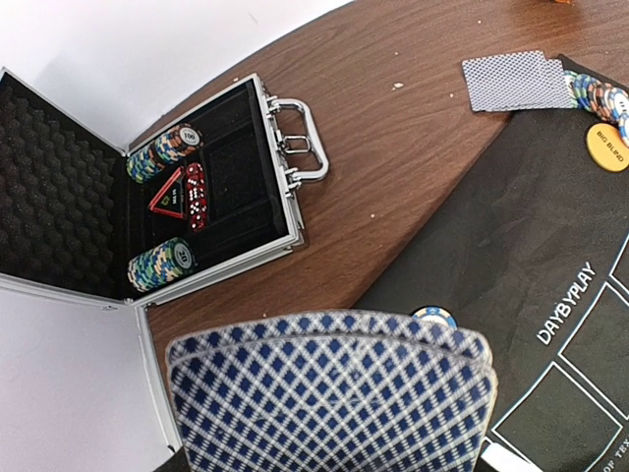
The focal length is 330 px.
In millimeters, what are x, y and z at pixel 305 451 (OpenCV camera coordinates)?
(-4, 40, 56)

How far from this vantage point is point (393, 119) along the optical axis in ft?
0.965

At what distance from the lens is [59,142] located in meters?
0.270

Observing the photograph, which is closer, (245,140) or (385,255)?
(385,255)

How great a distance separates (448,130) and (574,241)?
146mm

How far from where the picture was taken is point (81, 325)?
0.299 meters

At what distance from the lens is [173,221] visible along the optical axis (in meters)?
0.342

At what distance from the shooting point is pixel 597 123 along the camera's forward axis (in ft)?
0.719

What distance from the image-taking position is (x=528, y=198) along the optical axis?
231 mm

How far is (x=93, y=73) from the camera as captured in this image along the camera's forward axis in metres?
0.322

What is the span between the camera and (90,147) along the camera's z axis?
1.060 feet

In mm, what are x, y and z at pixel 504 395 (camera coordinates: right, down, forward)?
(136, 113, 207)

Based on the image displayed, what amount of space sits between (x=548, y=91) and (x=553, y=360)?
230 millimetres

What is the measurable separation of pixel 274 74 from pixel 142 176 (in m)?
0.203

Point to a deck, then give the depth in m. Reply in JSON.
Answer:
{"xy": [329, 393], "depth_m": 0.054}

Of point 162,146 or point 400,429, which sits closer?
point 400,429

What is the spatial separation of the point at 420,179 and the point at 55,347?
0.404 meters

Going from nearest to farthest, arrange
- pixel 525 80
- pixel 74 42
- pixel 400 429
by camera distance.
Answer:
pixel 400 429
pixel 525 80
pixel 74 42
